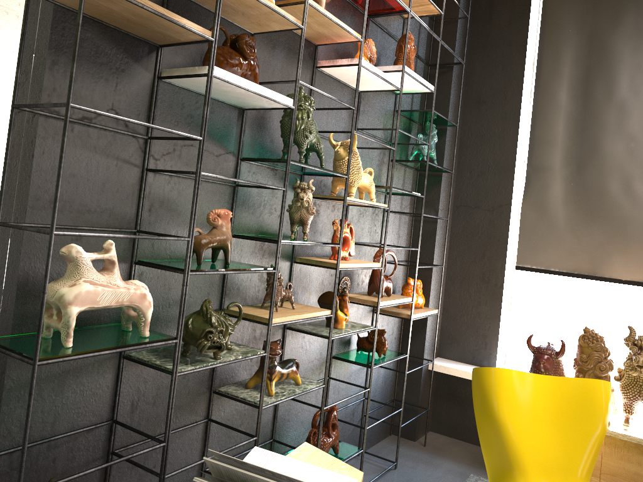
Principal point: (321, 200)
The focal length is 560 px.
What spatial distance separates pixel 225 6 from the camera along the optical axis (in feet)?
7.06

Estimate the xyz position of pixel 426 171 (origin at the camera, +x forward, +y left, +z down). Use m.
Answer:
(3.54, -0.67, -0.19)

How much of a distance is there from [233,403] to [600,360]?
202 cm

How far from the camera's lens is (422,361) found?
3.99 meters

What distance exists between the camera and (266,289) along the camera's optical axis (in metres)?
2.48

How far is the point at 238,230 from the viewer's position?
8.05 feet

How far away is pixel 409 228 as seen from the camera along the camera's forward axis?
13.3ft

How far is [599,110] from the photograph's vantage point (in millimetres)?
3780

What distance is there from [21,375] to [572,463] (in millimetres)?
2313

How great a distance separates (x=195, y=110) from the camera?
7.18 ft

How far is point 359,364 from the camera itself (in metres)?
3.13

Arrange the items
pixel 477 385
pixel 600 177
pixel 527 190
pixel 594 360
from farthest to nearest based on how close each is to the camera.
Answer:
pixel 527 190 > pixel 600 177 > pixel 594 360 > pixel 477 385

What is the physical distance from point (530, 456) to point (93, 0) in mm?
2557

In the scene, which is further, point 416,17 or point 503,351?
point 503,351

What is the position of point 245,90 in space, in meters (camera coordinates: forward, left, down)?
(2.03, 0.28, -0.40)

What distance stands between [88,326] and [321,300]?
1291 millimetres

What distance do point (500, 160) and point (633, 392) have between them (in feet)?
5.82

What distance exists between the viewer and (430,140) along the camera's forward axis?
3.56 m

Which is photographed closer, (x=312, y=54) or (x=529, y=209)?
(x=312, y=54)

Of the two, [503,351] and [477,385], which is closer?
[477,385]

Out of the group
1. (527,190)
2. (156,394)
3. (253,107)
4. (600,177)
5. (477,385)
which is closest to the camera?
(156,394)

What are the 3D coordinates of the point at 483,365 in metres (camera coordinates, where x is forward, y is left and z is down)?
(4.05, -1.18, 1.20)

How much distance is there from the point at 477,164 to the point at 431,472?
2173 millimetres
